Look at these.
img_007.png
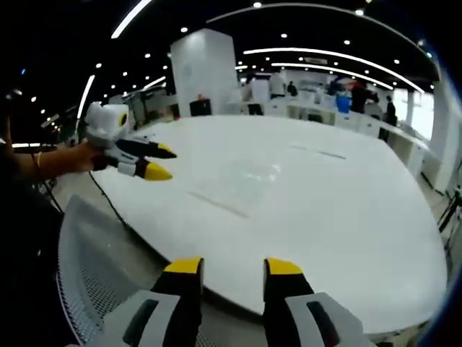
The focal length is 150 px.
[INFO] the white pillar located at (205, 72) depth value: 2.15 meters
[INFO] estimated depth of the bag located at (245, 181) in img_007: 0.41 meters
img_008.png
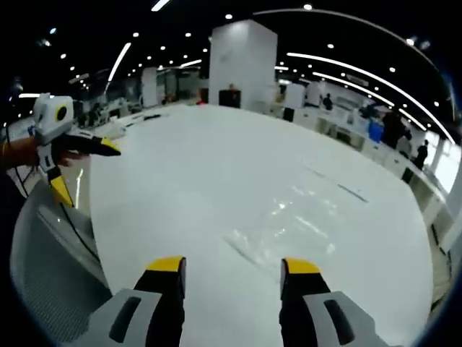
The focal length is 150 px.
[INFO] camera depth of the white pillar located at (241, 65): 1.99 meters
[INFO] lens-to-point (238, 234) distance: 0.25 meters
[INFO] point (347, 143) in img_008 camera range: 3.08 meters
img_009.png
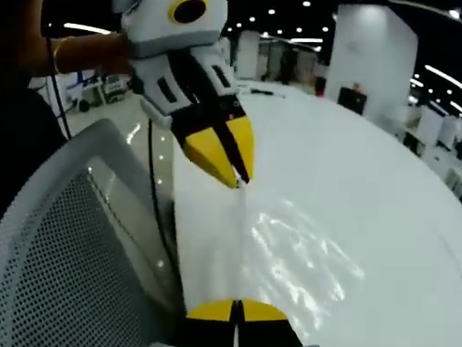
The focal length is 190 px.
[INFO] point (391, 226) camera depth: 0.27 meters
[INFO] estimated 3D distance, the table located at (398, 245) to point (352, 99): 2.42 meters
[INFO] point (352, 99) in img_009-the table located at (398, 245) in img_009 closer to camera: the table located at (398, 245) in img_009
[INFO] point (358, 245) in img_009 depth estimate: 0.23 meters
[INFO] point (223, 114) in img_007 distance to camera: 2.70 meters
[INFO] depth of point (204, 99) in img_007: 2.39 meters
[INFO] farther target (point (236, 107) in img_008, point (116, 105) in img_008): point (116, 105) in img_008
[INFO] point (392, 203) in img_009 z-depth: 0.33 meters
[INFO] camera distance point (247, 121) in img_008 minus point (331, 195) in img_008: 0.54 meters
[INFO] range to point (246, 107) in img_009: 0.77 meters
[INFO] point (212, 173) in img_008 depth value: 0.40 meters
